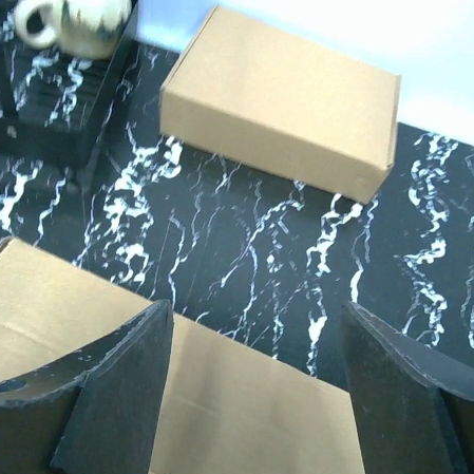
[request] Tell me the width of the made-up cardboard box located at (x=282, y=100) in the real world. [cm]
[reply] 25.9
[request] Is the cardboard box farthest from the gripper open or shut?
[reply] The farthest cardboard box is shut.
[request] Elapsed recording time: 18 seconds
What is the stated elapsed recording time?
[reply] The stated elapsed recording time is 18 seconds.
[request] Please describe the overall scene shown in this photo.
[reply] A dark surface with white marble-like veins holds a plain brown cardboard box near a pale wall, with another brown cardboard surface in the foreground. Two dark gripper fingers enter from the lower edge. At the upper left, a light-coloured object with a rounded handle, resembling a mug, rests on a black rack.
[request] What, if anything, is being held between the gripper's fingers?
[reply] Nothing is being held.
